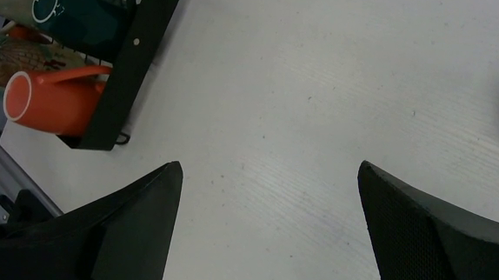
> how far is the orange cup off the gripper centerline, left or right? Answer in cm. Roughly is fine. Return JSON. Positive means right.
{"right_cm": -24}
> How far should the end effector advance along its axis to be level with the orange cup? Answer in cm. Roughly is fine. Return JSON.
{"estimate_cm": 18}
